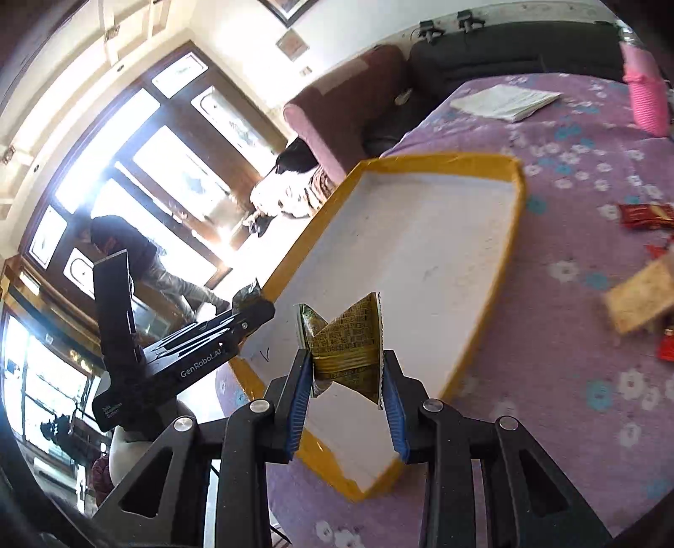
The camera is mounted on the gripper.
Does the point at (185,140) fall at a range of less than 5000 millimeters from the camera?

Yes.

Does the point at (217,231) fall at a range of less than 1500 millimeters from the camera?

No.

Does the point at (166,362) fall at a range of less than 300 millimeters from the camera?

Yes.

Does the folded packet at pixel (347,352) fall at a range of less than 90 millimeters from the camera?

No.

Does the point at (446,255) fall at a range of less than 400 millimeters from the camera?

Yes.

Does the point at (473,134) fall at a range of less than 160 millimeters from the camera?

No.

